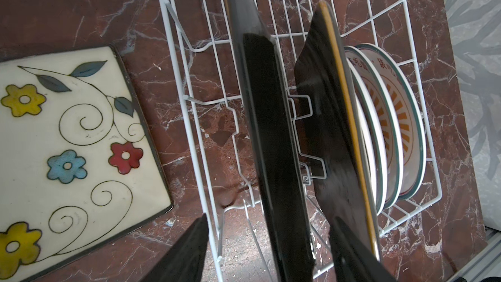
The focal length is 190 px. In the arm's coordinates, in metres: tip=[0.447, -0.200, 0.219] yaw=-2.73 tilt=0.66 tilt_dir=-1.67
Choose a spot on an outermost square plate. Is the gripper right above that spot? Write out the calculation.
Outermost square plate: pixel (274, 157)
Going straight down, the gripper lands at: (267, 230)
Error right in the image ≈ 0.000 m
Error up in the image ≈ 0.034 m
Image right, in the arm's axes = (cos(yaw), sin(yaw)) = (cos(-2.73), sin(-2.73)) = (-0.916, -0.400)
Image up, in the arm's axes = (-sin(yaw), cos(yaw)) = (0.400, -0.916)
Move = error right · image right + error up · image up = 0.000 · (-0.916, -0.400) + 0.034 · (0.400, -0.916) = (0.014, -0.031) m
Target = tip + move = (0.447, -0.200) + (0.014, -0.031) = (0.461, -0.231) m
Length of the move = √(0.014² + (-0.031)²) = 0.034 m
Lined up (within 0.02 m)? 0.034 ≥ 0.02, so no
